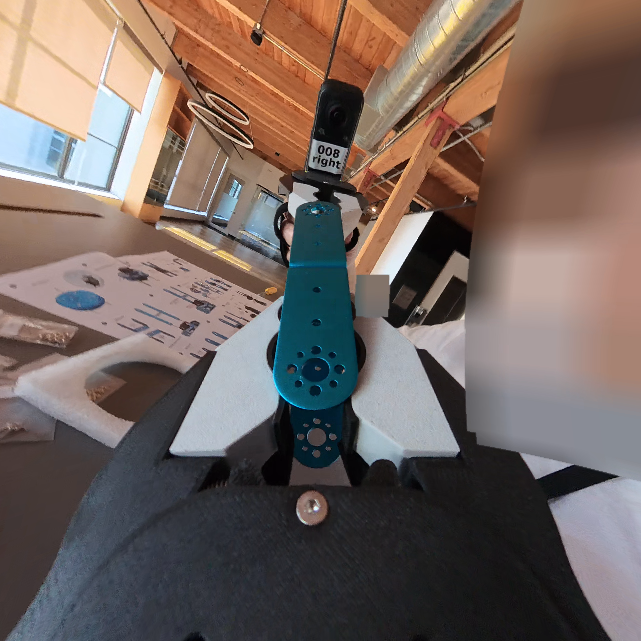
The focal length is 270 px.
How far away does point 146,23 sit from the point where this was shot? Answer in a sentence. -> From the viewpoint of this photo, point 146,23 is 392 centimeters away.
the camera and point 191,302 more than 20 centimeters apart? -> yes
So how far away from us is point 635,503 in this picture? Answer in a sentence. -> Relative to the camera, point 635,503 sits at a depth of 17 centimeters.
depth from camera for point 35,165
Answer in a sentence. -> Relative to the camera, point 35,165 sits at a depth of 381 centimeters.
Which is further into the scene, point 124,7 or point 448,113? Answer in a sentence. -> As for point 124,7 and point 448,113, the farther away is point 124,7.
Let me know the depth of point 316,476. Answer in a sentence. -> The distance between the lens and point 316,476 is 25 centimeters.
